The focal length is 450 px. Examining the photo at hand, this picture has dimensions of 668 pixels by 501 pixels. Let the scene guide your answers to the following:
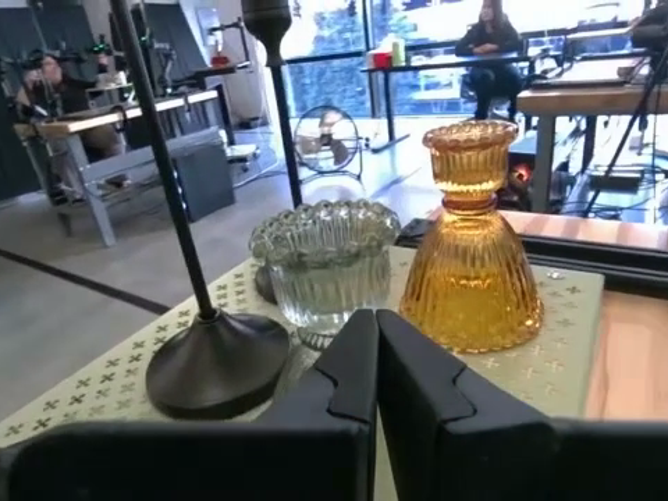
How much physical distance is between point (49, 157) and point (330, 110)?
228.1 centimetres

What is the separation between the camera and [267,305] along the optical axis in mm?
262

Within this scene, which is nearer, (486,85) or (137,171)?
(486,85)

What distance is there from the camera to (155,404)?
198mm

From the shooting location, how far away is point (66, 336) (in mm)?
2223

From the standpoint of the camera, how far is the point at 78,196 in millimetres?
3478

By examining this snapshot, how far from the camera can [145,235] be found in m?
3.353

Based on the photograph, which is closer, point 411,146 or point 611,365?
point 611,365

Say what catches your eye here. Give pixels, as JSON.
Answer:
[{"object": "ribbed clear-grey holder", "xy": [322, 265]}]

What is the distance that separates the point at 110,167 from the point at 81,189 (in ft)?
0.853

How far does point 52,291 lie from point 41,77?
1691mm

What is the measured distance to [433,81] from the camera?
4.207 m

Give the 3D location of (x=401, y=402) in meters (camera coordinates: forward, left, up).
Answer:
(0.078, -0.012, -0.027)

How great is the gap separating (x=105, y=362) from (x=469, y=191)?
20.2 centimetres

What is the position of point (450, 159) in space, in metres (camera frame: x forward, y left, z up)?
(0.198, -0.051, 0.040)

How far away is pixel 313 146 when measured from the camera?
3920mm

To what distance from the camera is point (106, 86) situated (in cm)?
332.2

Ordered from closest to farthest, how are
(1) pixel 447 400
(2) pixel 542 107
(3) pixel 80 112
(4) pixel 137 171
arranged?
1. (1) pixel 447 400
2. (2) pixel 542 107
3. (3) pixel 80 112
4. (4) pixel 137 171
